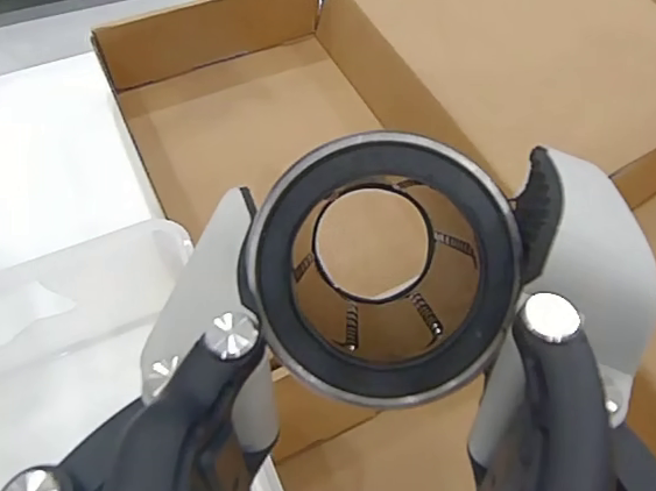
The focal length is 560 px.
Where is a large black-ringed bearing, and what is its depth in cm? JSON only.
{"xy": [351, 163], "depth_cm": 10.6}
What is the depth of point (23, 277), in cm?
29.4
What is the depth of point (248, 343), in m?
0.09
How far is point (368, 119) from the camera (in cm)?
49.5
